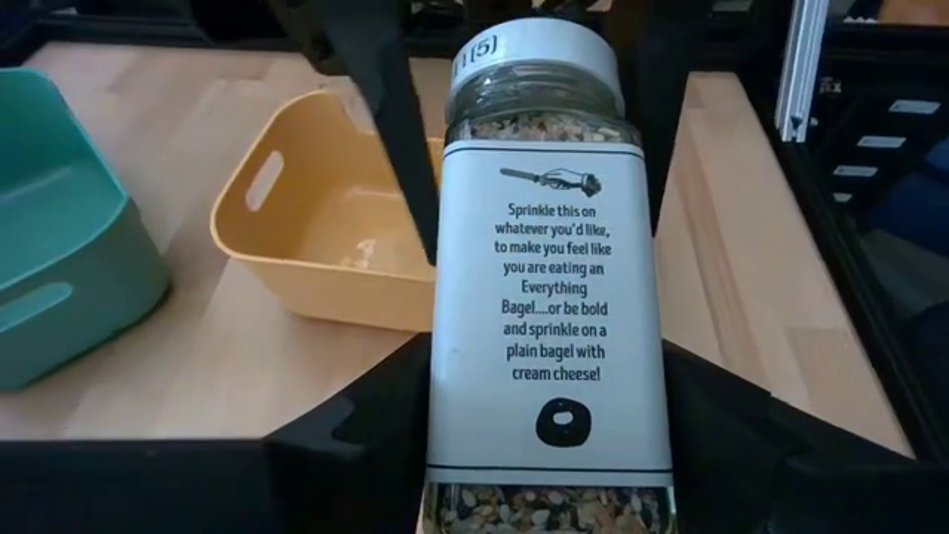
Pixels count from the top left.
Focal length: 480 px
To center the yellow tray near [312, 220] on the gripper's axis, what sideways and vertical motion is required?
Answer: 13.2cm to the left; 2.8cm down
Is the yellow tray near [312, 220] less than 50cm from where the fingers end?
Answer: yes
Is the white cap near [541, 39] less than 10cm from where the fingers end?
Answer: yes
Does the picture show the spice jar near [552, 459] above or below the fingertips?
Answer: below
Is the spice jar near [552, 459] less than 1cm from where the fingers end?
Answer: no
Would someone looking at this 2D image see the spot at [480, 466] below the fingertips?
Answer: yes
